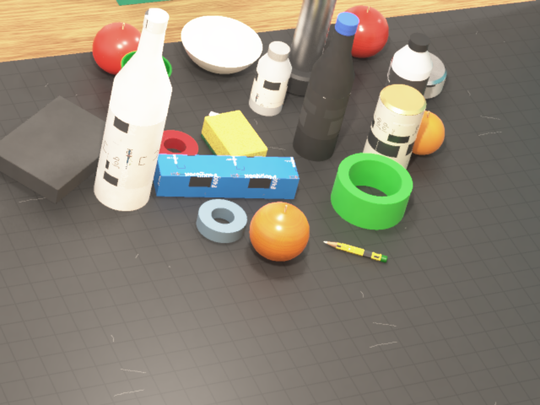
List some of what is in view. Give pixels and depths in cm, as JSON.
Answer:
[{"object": "sponge", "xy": [231, 136], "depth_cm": 294.1}, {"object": "pencil", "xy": [358, 251], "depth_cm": 285.9}]

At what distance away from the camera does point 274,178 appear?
113.82 inches

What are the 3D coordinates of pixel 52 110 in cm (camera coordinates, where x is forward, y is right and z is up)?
(292.4, -30.0, 12.6)

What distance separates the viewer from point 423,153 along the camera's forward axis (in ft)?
9.943

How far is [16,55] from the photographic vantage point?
403.2cm

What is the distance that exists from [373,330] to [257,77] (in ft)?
1.500

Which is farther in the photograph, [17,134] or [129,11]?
[129,11]

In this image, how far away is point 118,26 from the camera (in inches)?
118.98

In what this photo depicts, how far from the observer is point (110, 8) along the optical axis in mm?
4198

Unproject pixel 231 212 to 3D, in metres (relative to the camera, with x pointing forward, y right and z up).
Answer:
(2.852, -0.052, -0.013)

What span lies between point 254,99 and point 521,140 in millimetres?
406

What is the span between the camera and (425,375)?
271.8cm

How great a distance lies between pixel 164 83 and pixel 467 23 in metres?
0.753

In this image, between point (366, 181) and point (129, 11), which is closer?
point (366, 181)

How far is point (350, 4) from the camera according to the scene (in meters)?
4.368

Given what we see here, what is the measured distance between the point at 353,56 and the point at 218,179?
41.0cm

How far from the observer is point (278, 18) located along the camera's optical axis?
168.69 inches

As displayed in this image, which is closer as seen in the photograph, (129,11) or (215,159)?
(215,159)
